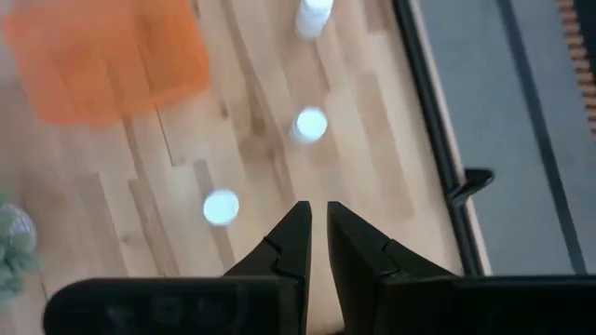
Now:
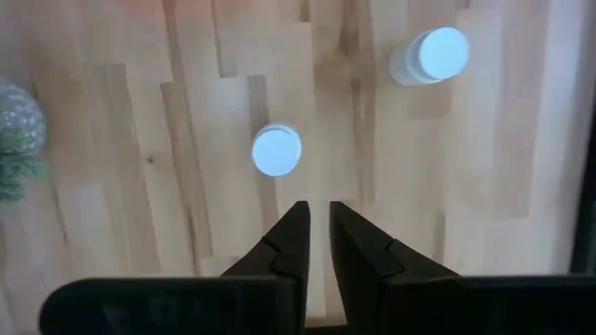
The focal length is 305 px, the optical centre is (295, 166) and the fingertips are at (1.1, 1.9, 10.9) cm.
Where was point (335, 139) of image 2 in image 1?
[265, 192]
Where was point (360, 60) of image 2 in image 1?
[270, 136]
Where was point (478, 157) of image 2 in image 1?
[366, 183]
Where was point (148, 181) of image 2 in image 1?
[125, 257]
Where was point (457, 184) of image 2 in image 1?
[358, 205]
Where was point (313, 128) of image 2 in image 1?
[246, 188]
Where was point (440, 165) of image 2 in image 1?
[343, 194]
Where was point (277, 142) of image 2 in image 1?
[220, 201]
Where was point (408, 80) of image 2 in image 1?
[303, 142]
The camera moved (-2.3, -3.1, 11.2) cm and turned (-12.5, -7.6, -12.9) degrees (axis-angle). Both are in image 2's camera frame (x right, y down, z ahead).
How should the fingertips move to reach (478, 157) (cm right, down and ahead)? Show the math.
In image 1: (366, 183)
Lens distortion: small
Corrected for the turn = (366, 183) rotated by (12.5, 7.6, 12.9) degrees = (412, 137)
Disparity in x = 412 - 478 = -66 px
Pixels from centre = 412 - 295 = 117 px
Depth = (focal length * move right - pixels from centre * move ahead) / disparity = (305 * (-2.3) - 117 * 11.2) / (-66) = (-701.5 - 1310.4) / (-66) = -2011.9 / (-66) = 30.5 cm
Right of the camera ≈ 18.5 cm
Down from the camera ≈ -0.9 cm
Offset = (right, down, depth) - fingertips = (18.5, -0.9, 30.5) - (1.1, 1.9, 10.9) = (17.4, -2.8, 19.6) cm
Would closing now pinch that exact spot? no
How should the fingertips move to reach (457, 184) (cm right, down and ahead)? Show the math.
In image 1: (358, 205)
Lens distortion: small
Corrected for the turn = (358, 205) rotated by (12.5, 7.6, 12.9) degrees = (397, 157)
Disparity in x = 397 - 457 = -60 px
Pixels from centre = 397 - 295 = 102 px
Depth = (focal length * move right - pixels from centre * move ahead) / disparity = (305 * (-2.3) - 102 * 11.2) / (-60) = (-701.5 - 1142.4) / (-60) = -1843.9 / (-60) = 30.7 cm
Right of the camera ≈ 16.5 cm
Down from the camera ≈ 1.8 cm
Offset = (right, down, depth) - fingertips = (16.5, 1.8, 30.7) - (1.1, 1.9, 10.9) = (15.4, -0.1, 19.8) cm
Would closing now pinch that exact spot? no
